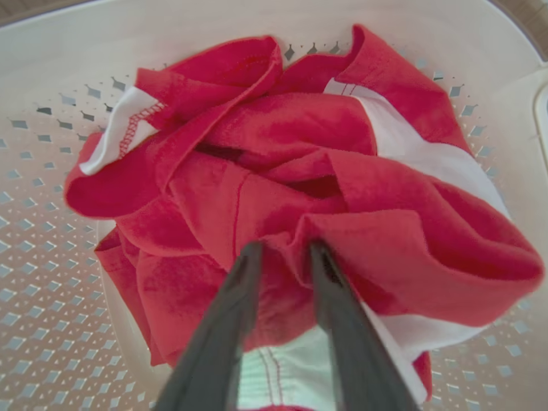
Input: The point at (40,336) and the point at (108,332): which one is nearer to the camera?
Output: the point at (40,336)
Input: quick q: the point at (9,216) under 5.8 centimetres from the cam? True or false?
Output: false
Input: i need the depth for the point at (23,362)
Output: roughly 14.1 centimetres
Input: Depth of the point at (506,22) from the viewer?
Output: roughly 9.1 centimetres
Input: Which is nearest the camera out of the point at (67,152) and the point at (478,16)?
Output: the point at (478,16)
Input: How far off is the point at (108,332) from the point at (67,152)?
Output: roughly 12.5 centimetres
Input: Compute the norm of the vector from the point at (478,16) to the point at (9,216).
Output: roughly 22.3 centimetres
